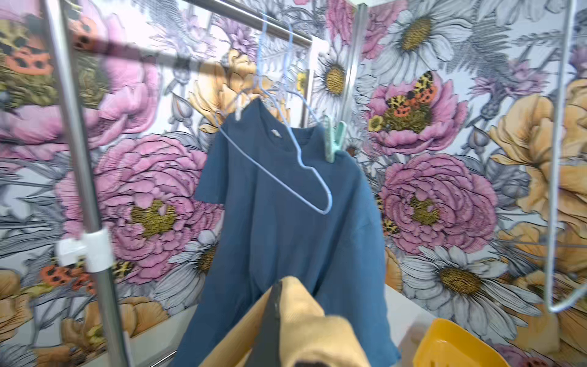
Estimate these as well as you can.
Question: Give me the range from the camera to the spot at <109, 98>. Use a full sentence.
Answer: As far as I can tell, the spot at <109, 98> is 400 mm from the camera.

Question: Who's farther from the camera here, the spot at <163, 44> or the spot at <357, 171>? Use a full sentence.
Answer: As for the spot at <163, 44> and the spot at <357, 171>, the farther away is the spot at <163, 44>.

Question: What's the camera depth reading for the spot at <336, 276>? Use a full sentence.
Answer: The depth of the spot at <336, 276> is 295 mm.

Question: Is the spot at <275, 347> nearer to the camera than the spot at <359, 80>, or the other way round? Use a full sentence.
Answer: Out of the spot at <359, 80> and the spot at <275, 347>, closest to the camera is the spot at <275, 347>.

